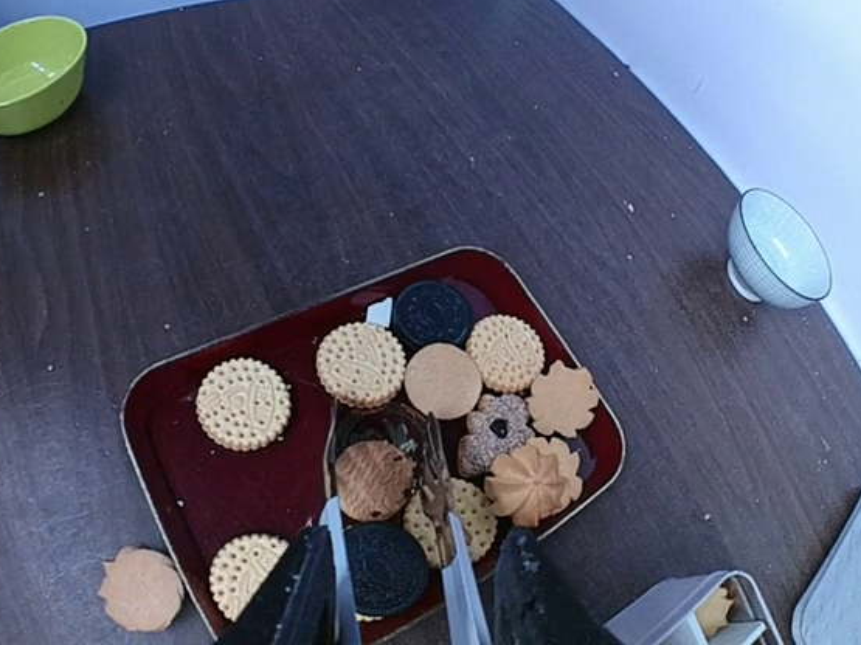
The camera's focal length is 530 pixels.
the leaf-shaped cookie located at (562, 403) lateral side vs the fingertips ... right
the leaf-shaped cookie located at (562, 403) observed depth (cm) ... 28.0
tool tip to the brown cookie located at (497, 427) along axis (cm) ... 15.4
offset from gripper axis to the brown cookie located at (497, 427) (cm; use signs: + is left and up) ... [-4.7, -10.1]
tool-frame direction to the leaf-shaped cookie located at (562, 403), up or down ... down
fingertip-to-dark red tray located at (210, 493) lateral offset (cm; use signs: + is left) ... 9.8
